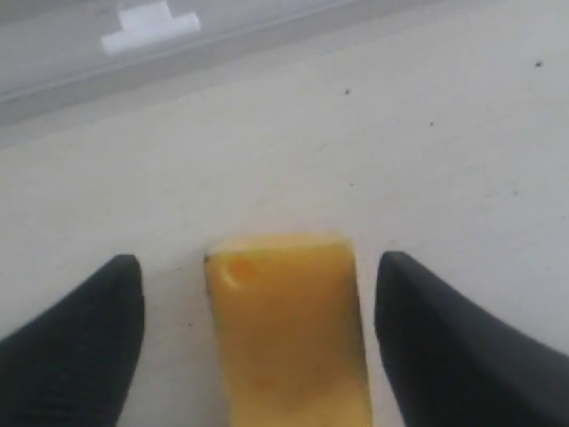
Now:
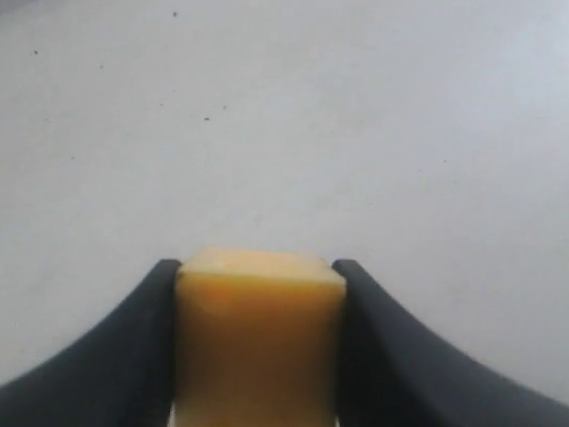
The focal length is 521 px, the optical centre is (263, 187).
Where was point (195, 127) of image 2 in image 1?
[564, 211]
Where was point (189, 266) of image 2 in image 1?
moved
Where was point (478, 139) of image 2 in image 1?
out of view
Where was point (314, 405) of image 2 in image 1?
moved
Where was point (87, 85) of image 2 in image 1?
[402, 118]
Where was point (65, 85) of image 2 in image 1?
[372, 113]
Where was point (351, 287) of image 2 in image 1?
on the gripper
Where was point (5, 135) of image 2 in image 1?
[288, 169]
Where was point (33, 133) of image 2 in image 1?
[323, 173]
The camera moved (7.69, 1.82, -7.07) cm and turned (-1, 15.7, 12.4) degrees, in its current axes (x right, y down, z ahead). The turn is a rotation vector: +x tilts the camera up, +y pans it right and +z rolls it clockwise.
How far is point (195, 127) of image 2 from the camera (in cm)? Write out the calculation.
Same point in image 1: (564, 211)
Lens distortion: small
With the camera's turn undone = (564, 211) rotated by (1, -15.7, -12.4) degrees = (394, 156)
Shift in x = 394 - 195 = 199 px
Pixels from centre = 394 - 263 = 131 px
Depth = (focal length × move right - pixels from centre × move ahead) / shift = (521 × 7.69 - 131 × (-7.07)) / 199 = (4006.49 - (-926.17)) / 199 = 4932.66 / 199 = 24.8 cm
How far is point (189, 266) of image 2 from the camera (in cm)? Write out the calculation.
Same point in image 1: it moved, so can't triangulate
Estimated depth ≈ 10.8 cm
